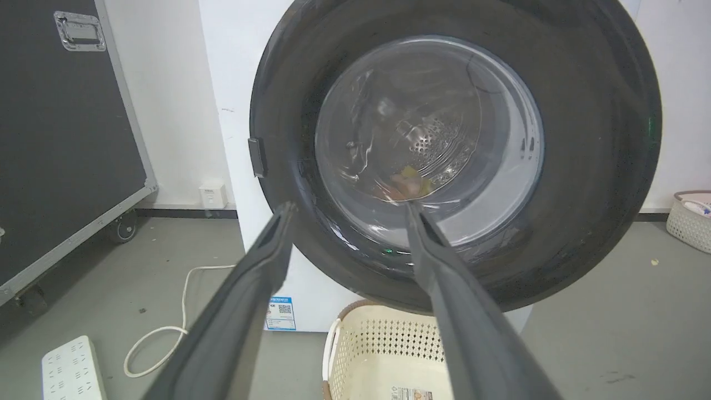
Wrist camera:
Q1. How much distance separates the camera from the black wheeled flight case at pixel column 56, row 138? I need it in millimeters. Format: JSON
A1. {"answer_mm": 707}

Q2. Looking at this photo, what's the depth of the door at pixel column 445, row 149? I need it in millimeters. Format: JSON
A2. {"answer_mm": 470}

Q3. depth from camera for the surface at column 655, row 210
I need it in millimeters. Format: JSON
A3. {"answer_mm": 1070}

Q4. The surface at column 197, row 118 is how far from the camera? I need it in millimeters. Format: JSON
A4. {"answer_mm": 992}

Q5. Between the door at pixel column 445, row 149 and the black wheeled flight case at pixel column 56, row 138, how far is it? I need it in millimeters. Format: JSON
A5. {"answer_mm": 1014}

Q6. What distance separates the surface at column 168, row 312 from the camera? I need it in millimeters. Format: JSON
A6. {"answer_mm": 738}

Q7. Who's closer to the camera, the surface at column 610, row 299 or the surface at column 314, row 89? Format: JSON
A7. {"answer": "surface at column 314, row 89"}

